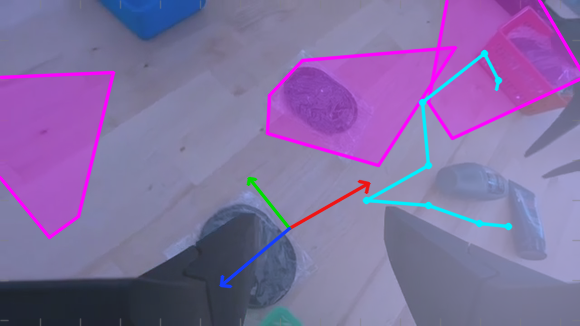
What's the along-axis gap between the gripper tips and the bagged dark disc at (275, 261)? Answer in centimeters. Approximately 12.9 centimetres
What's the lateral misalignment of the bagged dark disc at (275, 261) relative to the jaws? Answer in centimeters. Left by 2.6 centimetres
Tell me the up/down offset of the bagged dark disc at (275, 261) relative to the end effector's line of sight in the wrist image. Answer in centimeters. Down by 12.2 centimetres
